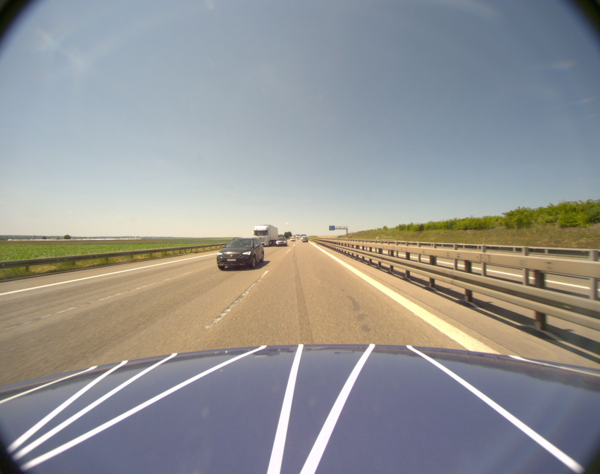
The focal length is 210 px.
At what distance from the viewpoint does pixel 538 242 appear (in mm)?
25791

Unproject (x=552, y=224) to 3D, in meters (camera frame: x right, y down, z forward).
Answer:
(33.04, -2.01, 27.74)

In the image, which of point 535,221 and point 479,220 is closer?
point 535,221

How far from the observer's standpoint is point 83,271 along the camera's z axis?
38.4 feet

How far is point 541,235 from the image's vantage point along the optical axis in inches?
1042

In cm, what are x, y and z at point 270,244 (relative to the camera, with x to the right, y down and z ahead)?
(-558, 92, 3793)

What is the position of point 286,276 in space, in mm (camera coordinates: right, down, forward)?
(-626, 1580, 9015)

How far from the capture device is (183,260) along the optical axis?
17225 mm

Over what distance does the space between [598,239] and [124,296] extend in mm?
38027

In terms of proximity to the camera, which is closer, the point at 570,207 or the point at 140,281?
the point at 140,281

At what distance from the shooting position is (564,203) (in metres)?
27.1

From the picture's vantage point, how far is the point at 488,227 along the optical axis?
1425 inches

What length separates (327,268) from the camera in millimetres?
10898

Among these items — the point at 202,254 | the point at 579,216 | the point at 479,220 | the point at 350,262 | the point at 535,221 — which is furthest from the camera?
the point at 479,220

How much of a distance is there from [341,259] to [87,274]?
47.8 feet

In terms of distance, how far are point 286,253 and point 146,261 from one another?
39.0ft

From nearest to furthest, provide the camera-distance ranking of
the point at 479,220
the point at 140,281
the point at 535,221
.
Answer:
the point at 140,281 → the point at 535,221 → the point at 479,220

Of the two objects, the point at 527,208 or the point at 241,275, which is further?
the point at 527,208

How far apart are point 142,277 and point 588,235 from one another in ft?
129

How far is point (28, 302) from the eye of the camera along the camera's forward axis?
20.1 feet

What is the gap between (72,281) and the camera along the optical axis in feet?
30.1

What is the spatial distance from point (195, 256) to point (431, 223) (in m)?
55.9

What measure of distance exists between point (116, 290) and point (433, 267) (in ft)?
42.2
